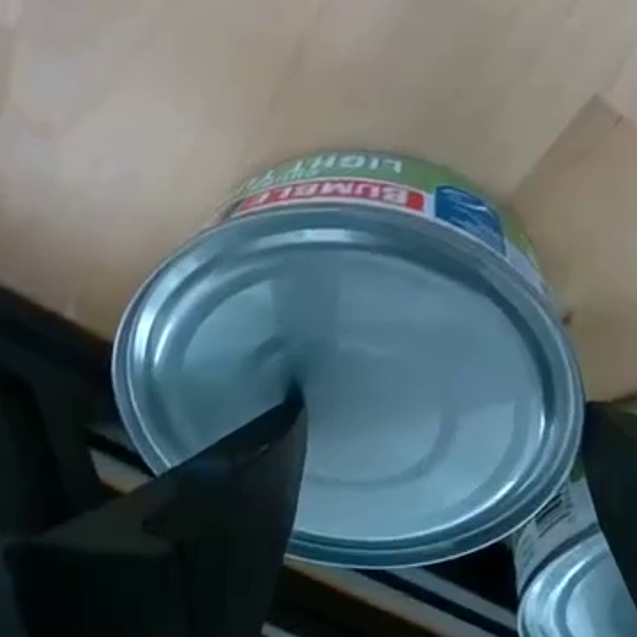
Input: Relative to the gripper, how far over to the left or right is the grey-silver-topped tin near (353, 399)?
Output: left 1.4 centimetres
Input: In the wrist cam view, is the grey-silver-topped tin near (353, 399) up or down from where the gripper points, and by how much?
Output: up 0.7 centimetres
